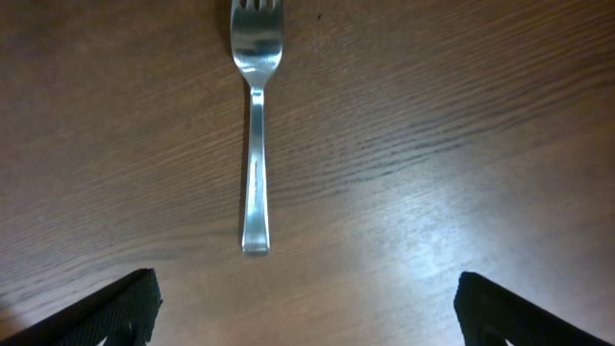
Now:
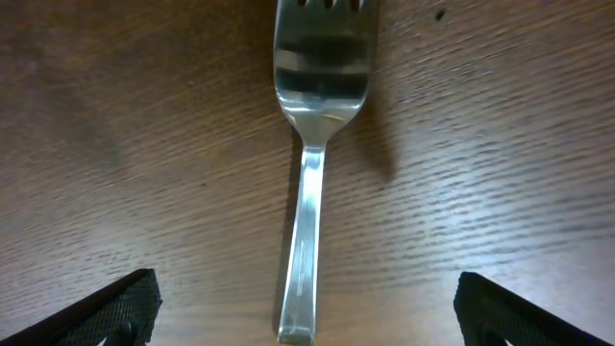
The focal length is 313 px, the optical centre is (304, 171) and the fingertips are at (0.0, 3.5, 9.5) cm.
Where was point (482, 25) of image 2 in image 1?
[342, 21]
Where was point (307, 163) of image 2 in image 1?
[253, 102]
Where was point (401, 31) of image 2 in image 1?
[300, 25]
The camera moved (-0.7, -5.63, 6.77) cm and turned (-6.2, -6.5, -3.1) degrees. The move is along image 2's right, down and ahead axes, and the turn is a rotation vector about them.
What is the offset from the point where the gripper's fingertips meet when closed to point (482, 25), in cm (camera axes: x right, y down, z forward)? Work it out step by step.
In image 1: (342, 21)
Lens distortion: small
With the camera's turn undone = (342, 21) rotated by (6.2, 6.5, 3.1) degrees = (392, -24)
Disparity in x = 392 - 482 = -90 px
Pixels from centre = 392 - 304 = 88 px
Depth = (focal length * move right - pixels from centre * move ahead) / disparity = (313 * (-0.7) - 88 * 6.77) / (-90) = (-219.1 - 595.76) / (-90) = -814.86 / (-90) = 9.1 cm
Right of the camera = (x - centre x) * depth / focal length = (482 - 304) * 9.1 / 313 = 5.2 cm
Down from the camera = (y - centre y) * depth / focal length = (25 - 171) * 9.1 / 313 = -4.2 cm
Offset = (right, down, depth) - fingertips = (5.2, -4.2, 9.1) - (0.0, 3.5, 9.5) = (5.2, -7.7, -0.4) cm
Between the fingers? no
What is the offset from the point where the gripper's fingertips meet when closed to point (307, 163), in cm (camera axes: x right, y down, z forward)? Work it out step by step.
In image 1: (253, 102)
Lens distortion: small
With the camera's turn undone = (253, 102) rotated by (6.2, 6.5, 3.1) degrees = (293, 65)
Disparity in y = 65 - 163 = -98 px
Pixels from centre = 65 - 171 = -106 px
Depth = (focal length * move down - pixels from centre * move ahead) / disparity = (313 * (-5.63) - (-106) * 6.77) / (-98) = (-1762.19 - (-717.62)) / (-98) = -1044.57 / (-98) = 10.7 cm
Right of the camera = (x - centre x) * depth / focal length = (307 - 304) * 10.7 / 313 = 0.1 cm
Down from the camera = (y - centre y) * depth / focal length = (163 - 171) * 10.7 / 313 = -0.3 cm
Offset = (right, down, depth) - fingertips = (0.1, -0.3, 10.7) - (0.0, 3.5, 9.5) = (0.1, -3.8, 1.2) cm
Between the fingers? no
